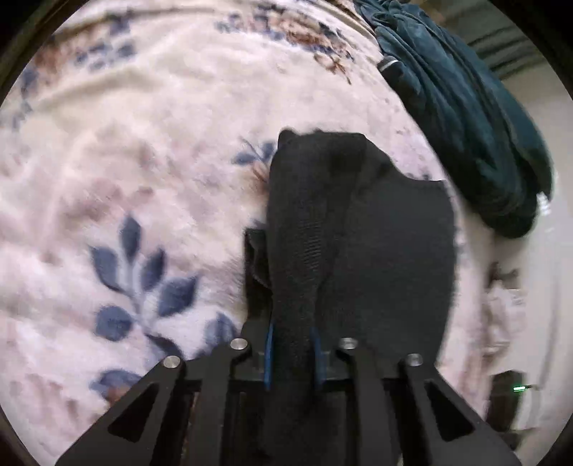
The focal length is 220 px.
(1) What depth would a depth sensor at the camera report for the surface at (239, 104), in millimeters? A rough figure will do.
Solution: 145
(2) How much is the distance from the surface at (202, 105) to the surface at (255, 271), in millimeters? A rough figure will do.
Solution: 124
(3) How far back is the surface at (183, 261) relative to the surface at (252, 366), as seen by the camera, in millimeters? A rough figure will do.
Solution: 39
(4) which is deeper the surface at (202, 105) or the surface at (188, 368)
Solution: surface at (202, 105)
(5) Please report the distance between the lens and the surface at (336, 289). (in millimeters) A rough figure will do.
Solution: 145
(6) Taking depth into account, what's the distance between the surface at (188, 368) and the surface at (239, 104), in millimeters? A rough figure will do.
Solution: 174
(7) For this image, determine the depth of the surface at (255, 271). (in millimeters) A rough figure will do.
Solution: 127
